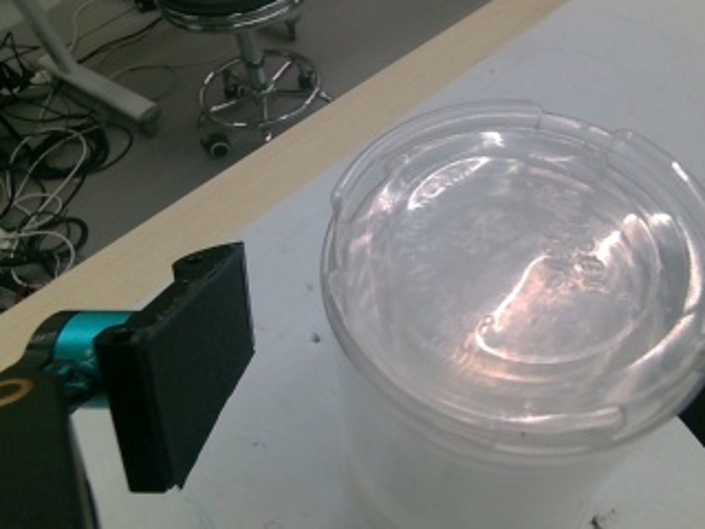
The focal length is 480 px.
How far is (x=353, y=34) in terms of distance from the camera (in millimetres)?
1597

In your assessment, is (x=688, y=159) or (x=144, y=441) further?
(x=688, y=159)

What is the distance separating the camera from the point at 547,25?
40.4 centimetres

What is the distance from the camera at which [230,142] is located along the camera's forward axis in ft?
4.278

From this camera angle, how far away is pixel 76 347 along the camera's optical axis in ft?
0.264

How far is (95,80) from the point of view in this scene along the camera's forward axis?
144.4 centimetres

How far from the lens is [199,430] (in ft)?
0.270

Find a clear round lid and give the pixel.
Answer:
(532,274)

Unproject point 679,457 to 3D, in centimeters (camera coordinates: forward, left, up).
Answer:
(20.3, -14.8, -8.8)

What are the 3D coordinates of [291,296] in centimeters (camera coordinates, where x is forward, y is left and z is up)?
(27.7, 3.4, -1.8)

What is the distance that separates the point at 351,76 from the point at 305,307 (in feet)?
4.377

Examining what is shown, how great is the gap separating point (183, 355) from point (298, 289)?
20.0 cm

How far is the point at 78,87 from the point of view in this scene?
1.461 meters

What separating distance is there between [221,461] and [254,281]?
10.0 cm

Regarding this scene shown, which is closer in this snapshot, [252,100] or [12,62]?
[252,100]

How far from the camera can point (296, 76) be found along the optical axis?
1.369m

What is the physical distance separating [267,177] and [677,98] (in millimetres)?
313

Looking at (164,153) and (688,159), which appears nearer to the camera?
(688,159)
